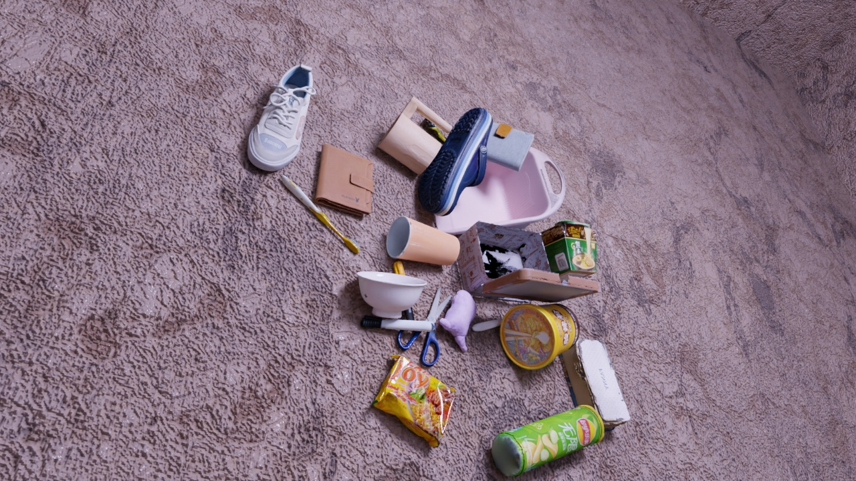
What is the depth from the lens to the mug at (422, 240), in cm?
113.2
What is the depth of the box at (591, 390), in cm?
117.9
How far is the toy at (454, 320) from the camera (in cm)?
110.6
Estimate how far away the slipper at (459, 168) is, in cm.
124.2
